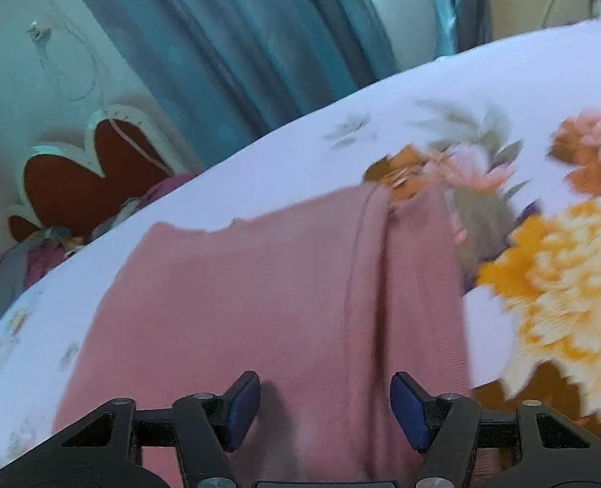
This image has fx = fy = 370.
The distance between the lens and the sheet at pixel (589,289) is 13.2 centimeters.
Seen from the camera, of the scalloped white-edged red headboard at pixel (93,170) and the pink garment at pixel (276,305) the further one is the scalloped white-edged red headboard.
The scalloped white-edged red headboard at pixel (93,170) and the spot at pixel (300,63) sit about 101.9 centimeters from each other.
